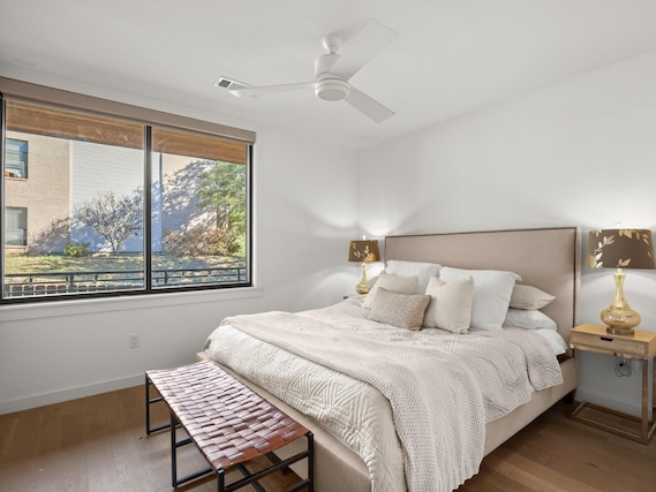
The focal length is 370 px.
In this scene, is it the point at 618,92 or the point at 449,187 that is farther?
the point at 449,187

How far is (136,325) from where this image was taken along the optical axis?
3.25 metres

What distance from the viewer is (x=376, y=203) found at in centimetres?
457

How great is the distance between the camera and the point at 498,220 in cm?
332

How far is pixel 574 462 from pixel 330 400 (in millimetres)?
1488

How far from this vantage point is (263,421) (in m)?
1.76

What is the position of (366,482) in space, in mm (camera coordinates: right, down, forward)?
(150, 923, 1446)

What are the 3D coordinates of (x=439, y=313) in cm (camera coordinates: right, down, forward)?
(80, 49, 263)

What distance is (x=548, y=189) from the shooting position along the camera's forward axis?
298 cm

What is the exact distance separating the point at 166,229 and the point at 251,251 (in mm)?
874

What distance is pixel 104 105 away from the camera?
3.07 m

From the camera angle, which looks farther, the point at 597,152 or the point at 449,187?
the point at 449,187

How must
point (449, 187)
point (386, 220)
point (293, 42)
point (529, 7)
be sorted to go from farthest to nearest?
point (386, 220), point (449, 187), point (293, 42), point (529, 7)

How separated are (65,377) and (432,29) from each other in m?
3.62

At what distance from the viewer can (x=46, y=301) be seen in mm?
2972

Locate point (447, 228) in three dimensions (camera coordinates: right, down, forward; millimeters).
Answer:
(1228, -177, 3744)

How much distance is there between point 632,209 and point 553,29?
4.42ft

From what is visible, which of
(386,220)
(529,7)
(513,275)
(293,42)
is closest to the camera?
(529,7)

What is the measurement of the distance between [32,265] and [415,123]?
3.63 meters

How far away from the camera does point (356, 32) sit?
7.39ft

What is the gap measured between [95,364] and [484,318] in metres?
3.07

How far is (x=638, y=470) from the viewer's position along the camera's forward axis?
1.94 metres

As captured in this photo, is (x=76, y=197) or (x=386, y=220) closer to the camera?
(x=76, y=197)
